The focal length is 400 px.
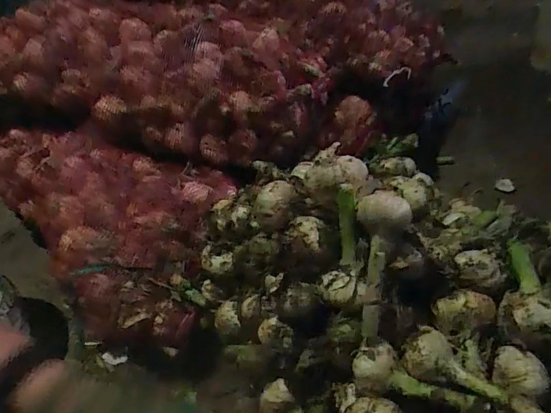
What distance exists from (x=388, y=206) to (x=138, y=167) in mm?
493

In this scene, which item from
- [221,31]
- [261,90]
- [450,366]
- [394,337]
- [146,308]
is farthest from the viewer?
[221,31]

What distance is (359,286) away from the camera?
38.0cm

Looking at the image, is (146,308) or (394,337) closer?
(394,337)

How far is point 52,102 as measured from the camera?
2.496 feet

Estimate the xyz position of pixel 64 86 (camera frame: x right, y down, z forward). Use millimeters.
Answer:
(-393, -224, 745)

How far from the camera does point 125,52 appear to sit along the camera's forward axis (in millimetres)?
718

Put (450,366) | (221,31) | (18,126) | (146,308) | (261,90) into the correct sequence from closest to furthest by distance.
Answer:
1. (450,366)
2. (146,308)
3. (261,90)
4. (221,31)
5. (18,126)

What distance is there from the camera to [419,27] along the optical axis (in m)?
1.01

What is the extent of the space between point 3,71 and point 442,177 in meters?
1.00

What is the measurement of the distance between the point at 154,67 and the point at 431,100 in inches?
33.16

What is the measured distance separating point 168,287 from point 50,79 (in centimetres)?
48.7

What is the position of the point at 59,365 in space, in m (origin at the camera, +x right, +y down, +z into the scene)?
(-0.165, 0.121, 0.305)

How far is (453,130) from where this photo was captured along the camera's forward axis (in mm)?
1247

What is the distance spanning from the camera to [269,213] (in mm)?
410

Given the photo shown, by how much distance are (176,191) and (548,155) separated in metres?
0.86

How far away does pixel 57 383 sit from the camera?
291 millimetres

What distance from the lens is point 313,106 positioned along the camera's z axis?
0.69 m

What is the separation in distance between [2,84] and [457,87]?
4.206ft

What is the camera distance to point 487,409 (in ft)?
1.07

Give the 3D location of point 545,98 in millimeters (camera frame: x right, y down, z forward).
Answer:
(855, -344, 1273)

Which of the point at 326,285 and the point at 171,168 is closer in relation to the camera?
the point at 326,285
